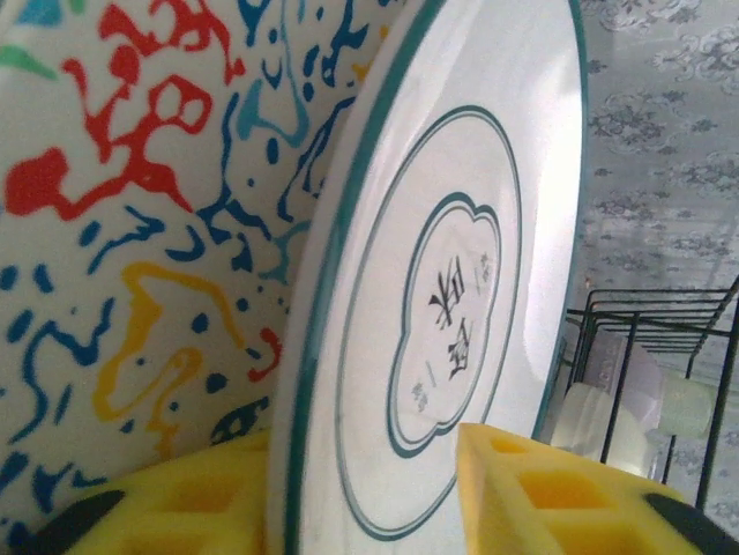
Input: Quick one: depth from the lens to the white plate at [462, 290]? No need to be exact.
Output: I'd estimate 6 inches.
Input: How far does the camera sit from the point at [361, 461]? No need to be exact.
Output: 4 inches from the camera.
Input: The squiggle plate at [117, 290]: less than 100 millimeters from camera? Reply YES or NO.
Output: YES
